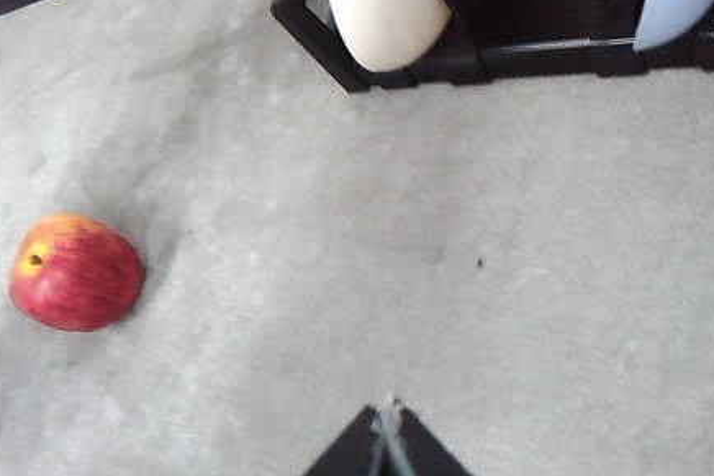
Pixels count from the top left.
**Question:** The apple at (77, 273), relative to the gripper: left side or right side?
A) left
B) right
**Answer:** A)

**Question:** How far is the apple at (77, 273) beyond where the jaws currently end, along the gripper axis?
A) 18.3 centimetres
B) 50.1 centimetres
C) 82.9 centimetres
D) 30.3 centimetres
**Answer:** D)

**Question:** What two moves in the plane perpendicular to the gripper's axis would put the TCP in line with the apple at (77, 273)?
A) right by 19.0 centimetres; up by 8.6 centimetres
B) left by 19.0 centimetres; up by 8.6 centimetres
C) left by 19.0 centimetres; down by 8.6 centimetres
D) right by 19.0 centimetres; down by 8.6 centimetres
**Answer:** C)

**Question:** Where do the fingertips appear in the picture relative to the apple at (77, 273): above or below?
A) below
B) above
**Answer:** A)

